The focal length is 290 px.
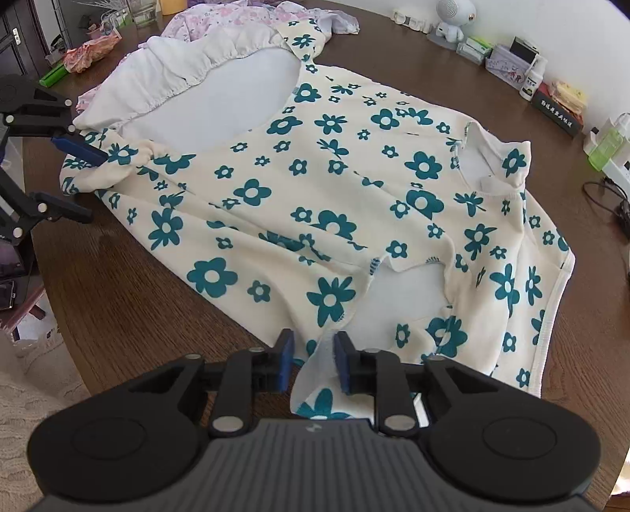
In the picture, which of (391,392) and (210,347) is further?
(210,347)

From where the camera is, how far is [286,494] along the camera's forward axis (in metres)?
0.038

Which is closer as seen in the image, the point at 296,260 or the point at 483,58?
the point at 296,260

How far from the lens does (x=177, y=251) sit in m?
0.195

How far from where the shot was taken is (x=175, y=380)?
0.254 ft

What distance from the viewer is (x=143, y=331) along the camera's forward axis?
171 mm

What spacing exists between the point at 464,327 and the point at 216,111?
0.994ft

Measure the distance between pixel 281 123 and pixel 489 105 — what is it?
0.315 metres

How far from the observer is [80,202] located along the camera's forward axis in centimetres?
21.9

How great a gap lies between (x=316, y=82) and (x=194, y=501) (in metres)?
0.359

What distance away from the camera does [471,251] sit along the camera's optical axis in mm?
199

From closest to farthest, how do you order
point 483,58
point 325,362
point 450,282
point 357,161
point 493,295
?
1. point 325,362
2. point 493,295
3. point 450,282
4. point 357,161
5. point 483,58

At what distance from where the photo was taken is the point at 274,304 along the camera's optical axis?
0.595 ft

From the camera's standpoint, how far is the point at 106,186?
0.203m

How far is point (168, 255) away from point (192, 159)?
100 mm

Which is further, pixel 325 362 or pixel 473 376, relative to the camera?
pixel 325 362

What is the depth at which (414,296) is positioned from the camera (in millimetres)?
190

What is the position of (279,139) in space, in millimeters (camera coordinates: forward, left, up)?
(247, 32, 116)

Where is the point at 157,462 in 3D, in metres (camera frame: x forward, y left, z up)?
(0.040, 0.029, -0.036)

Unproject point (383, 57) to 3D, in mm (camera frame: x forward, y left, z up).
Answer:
(370, -108, 330)

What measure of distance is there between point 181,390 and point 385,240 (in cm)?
17.0

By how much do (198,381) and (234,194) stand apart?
0.569 feet

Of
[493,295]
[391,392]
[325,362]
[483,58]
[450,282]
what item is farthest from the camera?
[483,58]
